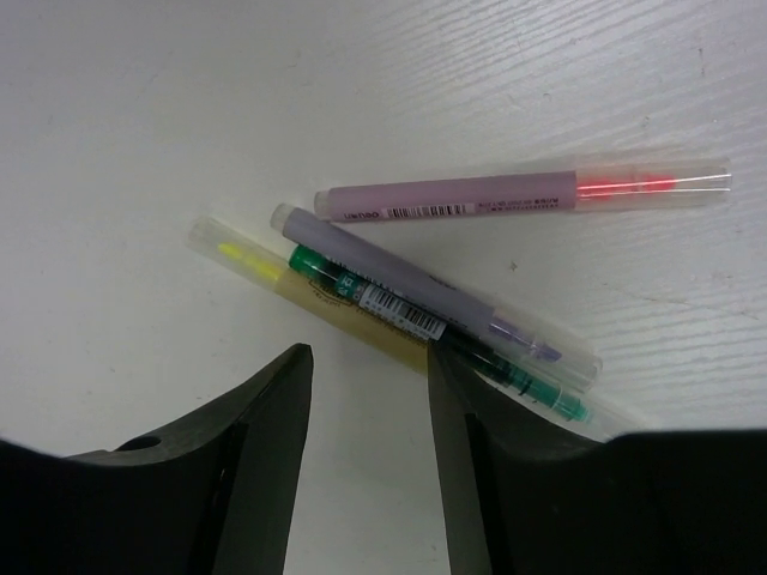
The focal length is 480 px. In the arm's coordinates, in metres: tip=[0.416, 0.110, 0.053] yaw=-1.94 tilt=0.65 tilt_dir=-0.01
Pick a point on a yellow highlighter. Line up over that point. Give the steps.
Yellow highlighter: pixel (213, 240)
Going straight down, the gripper lands at: (384, 333)
Offset right in the picture ≈ -0.068 m
Offset up in the picture ≈ 0.029 m
Picture right, in the arm's axes = (cos(yaw), sin(yaw)) = (cos(-1.94), sin(-1.94)) = (-0.361, -0.933)
Picture up, in the arm's axes = (-sin(yaw), cos(yaw)) = (0.933, -0.361)
Move = offset right * picture right + offset up * picture up = -0.068 * (-0.361, -0.933) + 0.029 * (0.933, -0.361) = (0.052, 0.053) m
Target = tip + move = (0.416, 0.110) + (0.052, 0.053) = (0.468, 0.163) m
Distance to move = sqrt(0.052^2 + 0.053^2) = 0.074 m
Lined up before moving (within 0.02 m)? 0.074 >= 0.02, so no
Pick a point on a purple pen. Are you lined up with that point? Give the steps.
Purple pen: pixel (557, 356)
Going straight down, the gripper lands at: (384, 333)
Offset right in the picture ≈ 0.058 m
Offset up in the picture ≈ -0.004 m
Picture right, in the arm's axes = (cos(yaw), sin(yaw)) = (cos(-1.94), sin(-1.94)) = (-0.361, -0.933)
Picture up, in the arm's axes = (-sin(yaw), cos(yaw)) = (0.933, -0.361)
Move = offset right * picture right + offset up * picture up = 0.058 * (-0.361, -0.933) + (-0.004) * (0.933, -0.361) = (-0.025, -0.053) m
Target = tip + move = (0.416, 0.110) + (-0.025, -0.053) = (0.391, 0.057) m
Distance to move = sqrt((-0.025)^2 + (-0.053)^2) = 0.059 m
Lined up (within 0.02 m)? 0.059 >= 0.02, so no
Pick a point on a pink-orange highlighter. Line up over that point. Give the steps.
Pink-orange highlighter: pixel (683, 185)
Going straight down, the gripper lands at: (384, 333)
Offset right in the picture ≈ 0.088 m
Offset up in the picture ≈ 0.050 m
Picture right, in the arm's axes = (cos(yaw), sin(yaw)) = (cos(-1.94), sin(-1.94)) = (-0.361, -0.933)
Picture up, in the arm's axes = (-sin(yaw), cos(yaw)) = (0.933, -0.361)
Move = offset right * picture right + offset up * picture up = 0.088 * (-0.361, -0.933) + 0.050 * (0.933, -0.361) = (0.015, -0.100) m
Target = tip + move = (0.416, 0.110) + (0.015, -0.100) = (0.431, 0.010) m
Distance to move = sqrt(0.015^2 + (-0.100)^2) = 0.101 m
Lined up before moving (within 0.02 m)? 0.101 >= 0.02, so no
